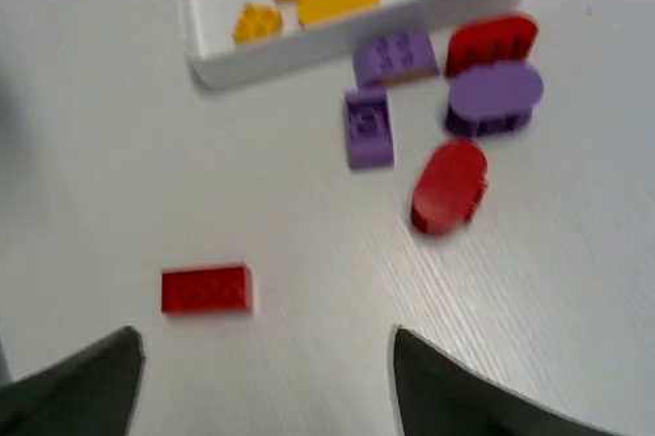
From the camera's view, which side of the red rectangular lego at (216,288) should I push, left or right, to slide it away from the plain purple lego at (364,117)? right
Measuring each object's horizontal distance from the right edge of the image, which is farther, the plain purple lego at (364,117) or the red rectangular lego at (216,288)? the red rectangular lego
If the photo is revealed on screen with a downward wipe, which of the plain purple lego at (364,117) or the red rectangular lego at (216,288) shows up first? the plain purple lego
